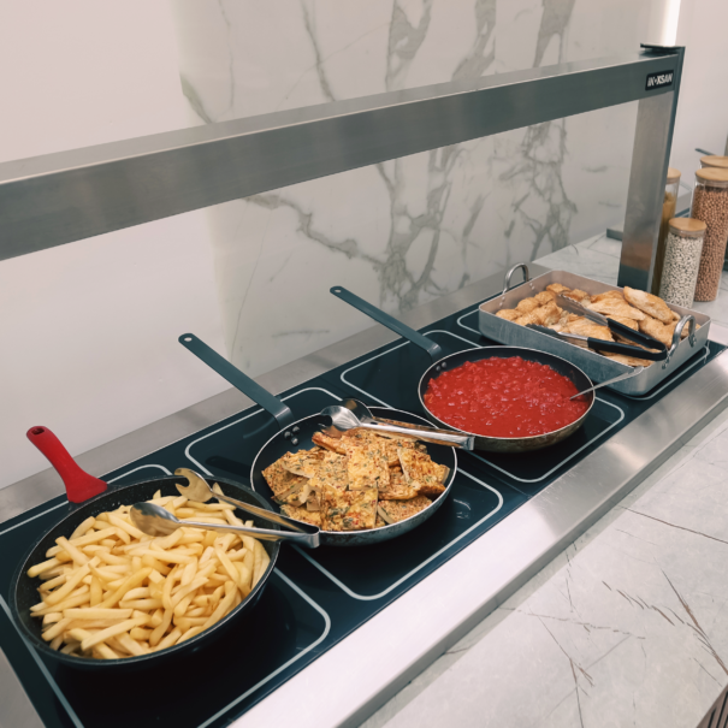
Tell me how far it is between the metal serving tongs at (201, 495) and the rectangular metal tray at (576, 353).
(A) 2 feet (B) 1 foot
(A)
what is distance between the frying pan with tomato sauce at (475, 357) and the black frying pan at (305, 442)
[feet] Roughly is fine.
1 foot
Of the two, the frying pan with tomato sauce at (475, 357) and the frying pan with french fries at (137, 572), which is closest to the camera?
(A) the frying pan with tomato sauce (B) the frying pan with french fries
(B)
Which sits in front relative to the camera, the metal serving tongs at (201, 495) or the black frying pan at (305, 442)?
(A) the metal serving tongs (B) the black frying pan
(A)
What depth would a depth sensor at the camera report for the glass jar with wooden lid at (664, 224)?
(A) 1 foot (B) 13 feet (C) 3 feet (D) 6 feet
(D)
